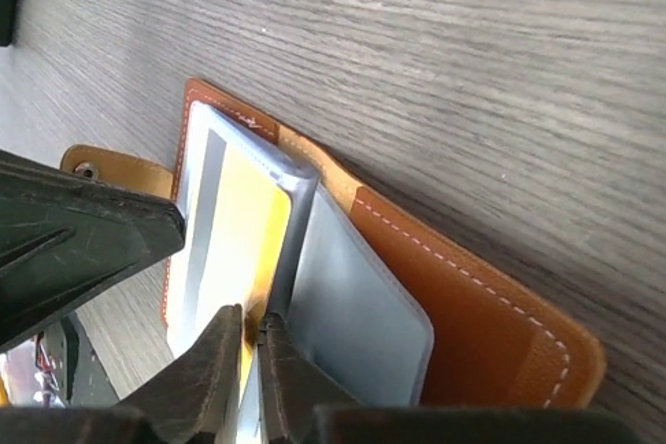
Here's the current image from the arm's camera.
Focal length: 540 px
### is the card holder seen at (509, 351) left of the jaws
no

